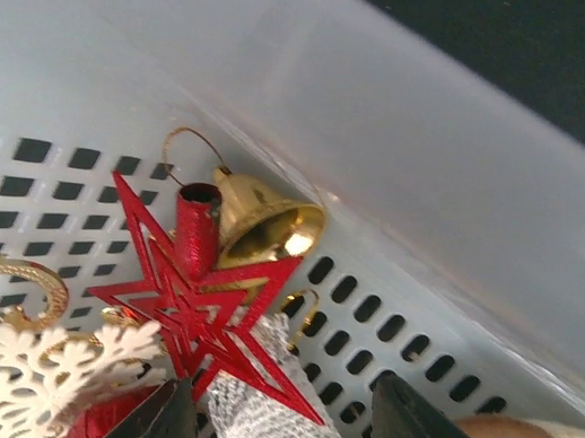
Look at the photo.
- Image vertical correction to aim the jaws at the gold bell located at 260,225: Up
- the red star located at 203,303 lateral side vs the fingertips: Left
